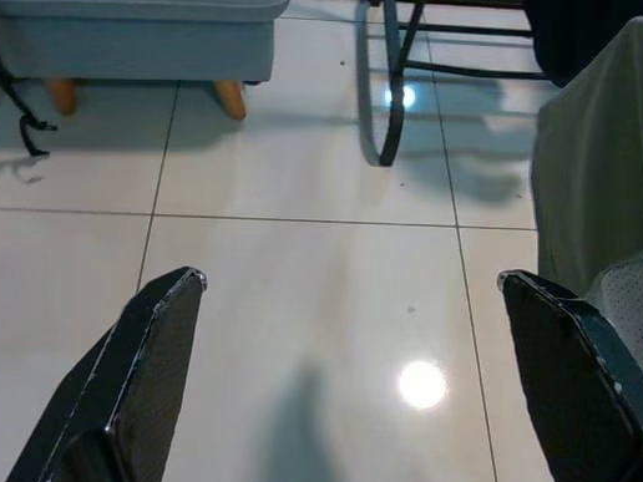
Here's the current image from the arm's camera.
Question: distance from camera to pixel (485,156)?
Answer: 1.025 meters

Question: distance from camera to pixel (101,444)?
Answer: 0.068 meters

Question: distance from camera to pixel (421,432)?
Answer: 0.776 meters

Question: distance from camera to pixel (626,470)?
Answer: 0.070 meters

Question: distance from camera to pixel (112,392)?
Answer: 0.072 meters

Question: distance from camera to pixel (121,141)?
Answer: 0.970 meters

